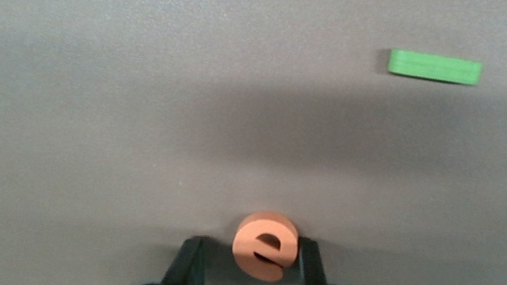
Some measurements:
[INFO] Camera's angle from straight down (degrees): 15
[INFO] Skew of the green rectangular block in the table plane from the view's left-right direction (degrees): 8
